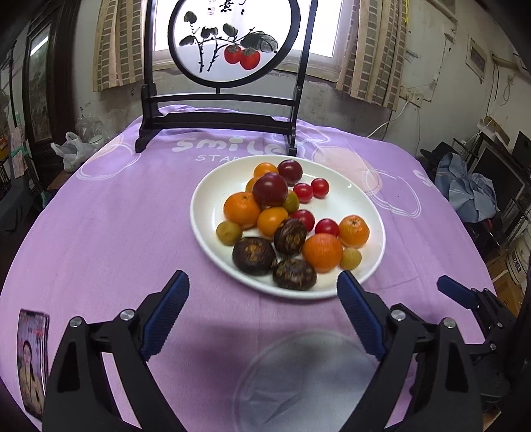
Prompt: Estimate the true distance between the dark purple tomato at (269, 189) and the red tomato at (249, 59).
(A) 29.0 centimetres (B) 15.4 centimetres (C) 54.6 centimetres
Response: (A) 29.0 centimetres

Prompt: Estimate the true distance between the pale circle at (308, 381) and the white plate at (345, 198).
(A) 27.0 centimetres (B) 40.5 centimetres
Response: (A) 27.0 centimetres

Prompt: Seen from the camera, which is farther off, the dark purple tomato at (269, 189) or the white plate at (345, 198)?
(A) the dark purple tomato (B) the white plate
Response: (B) the white plate

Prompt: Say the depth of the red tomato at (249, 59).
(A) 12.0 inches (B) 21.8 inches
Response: (A) 12.0 inches

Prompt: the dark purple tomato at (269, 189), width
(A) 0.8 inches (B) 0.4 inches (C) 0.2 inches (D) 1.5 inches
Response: (D) 1.5 inches

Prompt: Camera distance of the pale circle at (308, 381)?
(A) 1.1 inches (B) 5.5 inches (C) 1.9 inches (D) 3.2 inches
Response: (B) 5.5 inches

